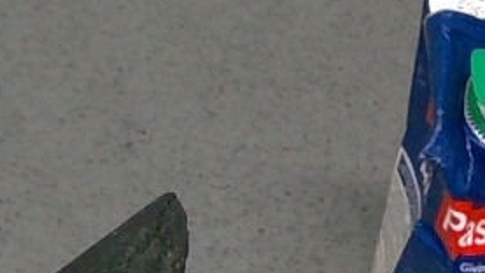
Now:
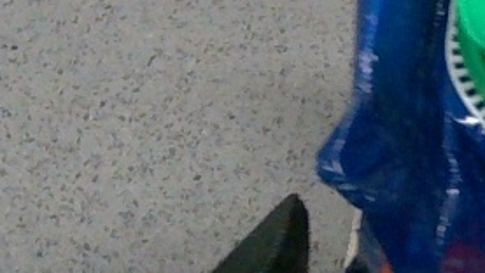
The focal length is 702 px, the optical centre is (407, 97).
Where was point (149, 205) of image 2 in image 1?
[226, 244]
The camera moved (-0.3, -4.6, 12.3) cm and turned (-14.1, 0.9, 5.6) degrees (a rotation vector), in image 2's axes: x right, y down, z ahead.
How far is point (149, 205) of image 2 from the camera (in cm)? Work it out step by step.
Same point in image 1: (226, 244)
Lens distortion: small
Without the rotation = (226, 244) rotated by (14.1, -0.9, -5.6) degrees = (225, 87)
Shift in y = 87 - 205 = -118 px
Pixels from centre = 87 - 97 = -10 px
Depth = (focal length * move down - pixels from centre * move ahead) / shift = (702 * (-4.6) - (-10) * 12.3) / (-118) = (-3229.2 - (-123)) / (-118) = -3106.2 / (-118) = 26.3 cm
